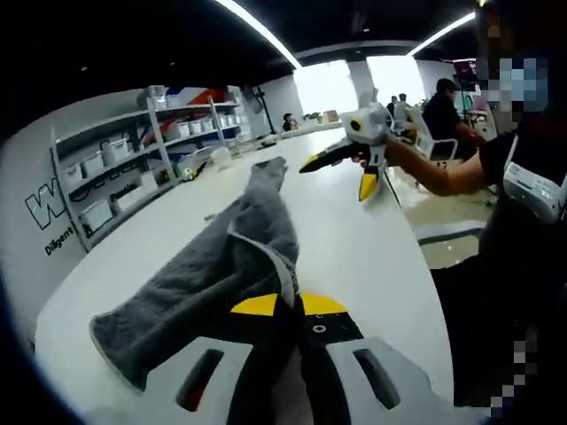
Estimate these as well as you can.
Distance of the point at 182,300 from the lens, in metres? 0.183m
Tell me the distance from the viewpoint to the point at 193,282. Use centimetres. 21.1cm
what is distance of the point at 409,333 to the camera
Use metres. 0.098m
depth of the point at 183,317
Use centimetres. 15.1cm
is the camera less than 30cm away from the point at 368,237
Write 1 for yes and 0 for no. 1
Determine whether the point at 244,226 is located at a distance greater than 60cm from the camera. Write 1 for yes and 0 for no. 0
